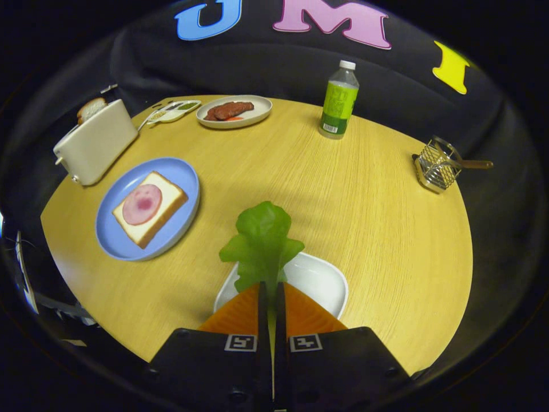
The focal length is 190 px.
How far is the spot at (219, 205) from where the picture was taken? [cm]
Roughly 28.0 centimetres.
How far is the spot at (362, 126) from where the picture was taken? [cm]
Roughly 42.6 centimetres.
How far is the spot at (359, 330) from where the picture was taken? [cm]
Roughly 6.5 centimetres.
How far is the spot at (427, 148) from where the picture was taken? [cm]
Roughly 28.6 centimetres.
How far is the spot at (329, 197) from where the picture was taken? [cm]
Roughly 28.4 centimetres.
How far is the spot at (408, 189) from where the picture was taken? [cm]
Roughly 29.7 centimetres.
